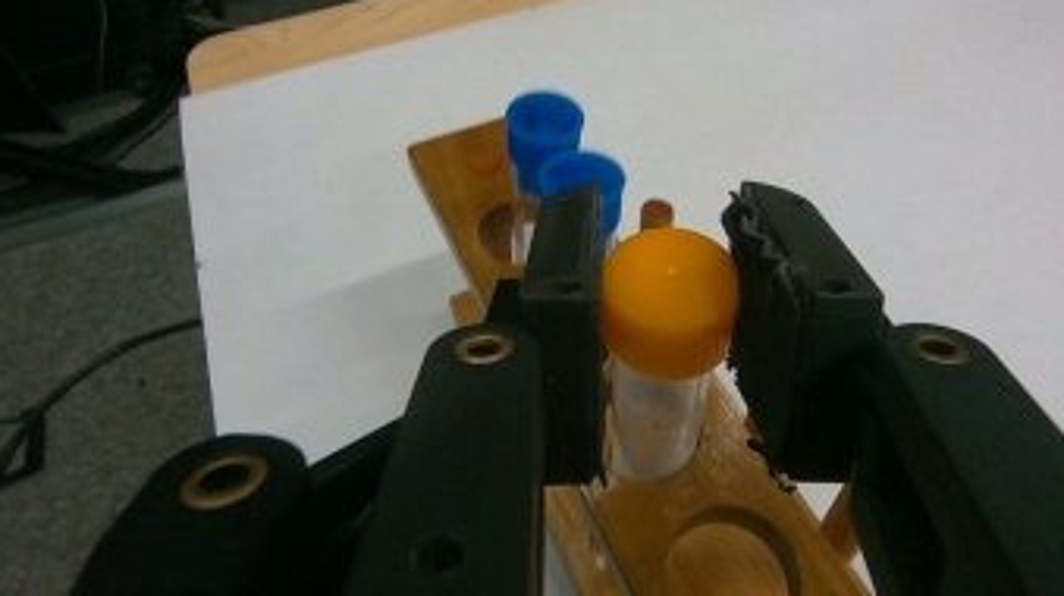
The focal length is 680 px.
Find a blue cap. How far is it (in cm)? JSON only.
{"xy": [544, 117], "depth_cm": 14.2}
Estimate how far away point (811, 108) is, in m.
0.343
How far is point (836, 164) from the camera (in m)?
0.314
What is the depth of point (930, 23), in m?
0.397
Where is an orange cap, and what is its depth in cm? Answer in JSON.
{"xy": [666, 274], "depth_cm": 8.7}
